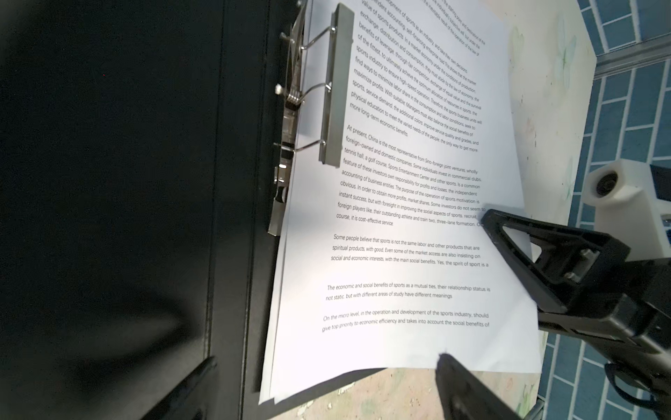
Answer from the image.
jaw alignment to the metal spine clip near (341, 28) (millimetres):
right: 9 / up: 119
